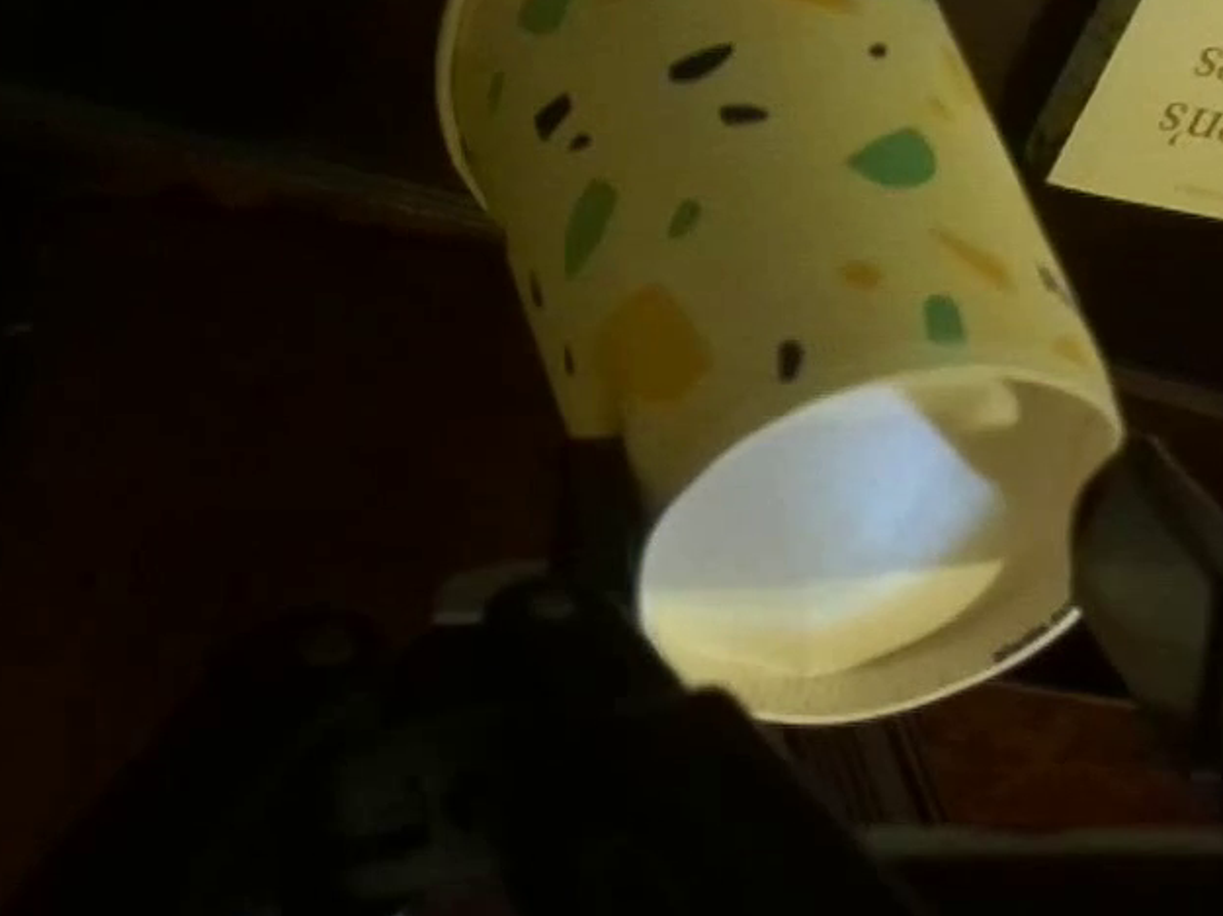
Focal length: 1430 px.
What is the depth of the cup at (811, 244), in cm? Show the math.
Real span ≈ 6.1 cm
Edge pixels: (542, 354), (1009, 164)
Span in the image = √((1009 − 542)² + (354 − 164)²) = 504 px
Depth = focal length × real span ÷ span in the image = 1430 × 6.1 ÷ 504 = 17.3 cm
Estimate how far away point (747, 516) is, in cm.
16.1
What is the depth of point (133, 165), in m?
0.360
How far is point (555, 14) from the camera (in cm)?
19.6
